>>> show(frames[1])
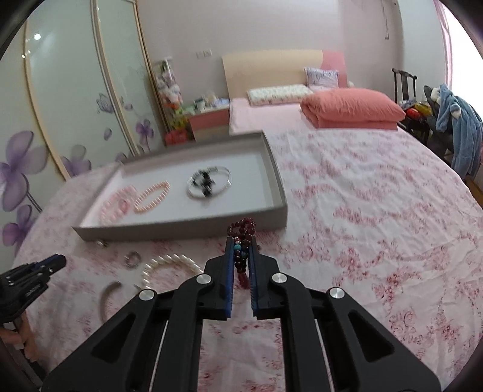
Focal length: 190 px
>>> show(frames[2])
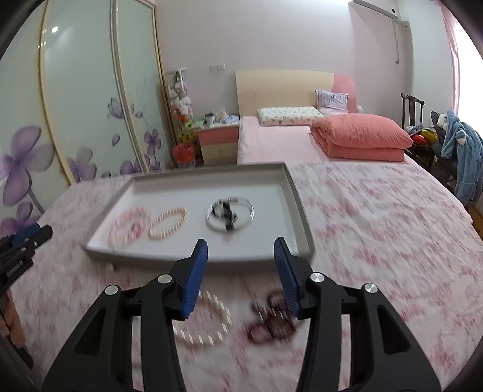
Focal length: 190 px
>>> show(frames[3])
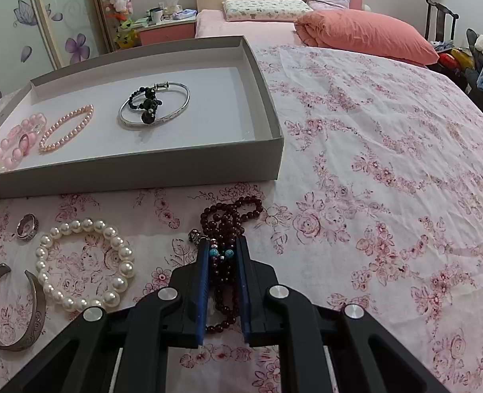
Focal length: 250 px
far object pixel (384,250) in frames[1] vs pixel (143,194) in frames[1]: Pixel (143,194) in frames[1]
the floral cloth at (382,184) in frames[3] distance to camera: 0.16 m
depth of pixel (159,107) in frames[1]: 1.96 m
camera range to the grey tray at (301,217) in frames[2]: 0.22 m
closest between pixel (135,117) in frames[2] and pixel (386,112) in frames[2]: Pixel (135,117) in frames[2]
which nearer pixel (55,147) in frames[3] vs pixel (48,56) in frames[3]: Pixel (55,147) in frames[3]
